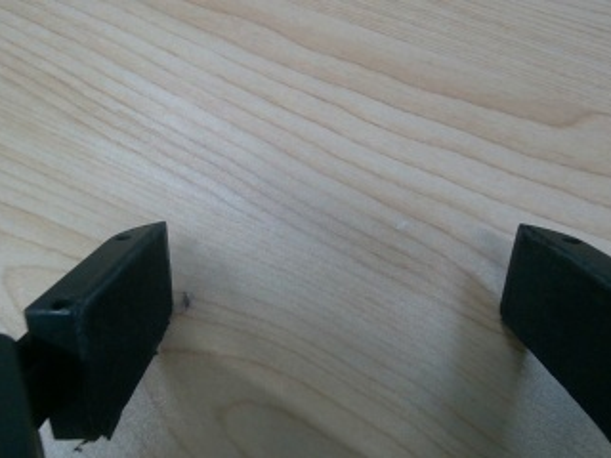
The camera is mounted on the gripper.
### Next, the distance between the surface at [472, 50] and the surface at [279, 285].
~0.109 m.

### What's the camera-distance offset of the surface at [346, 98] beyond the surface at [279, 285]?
~0.029 m.

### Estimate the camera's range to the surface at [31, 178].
~0.119 m.

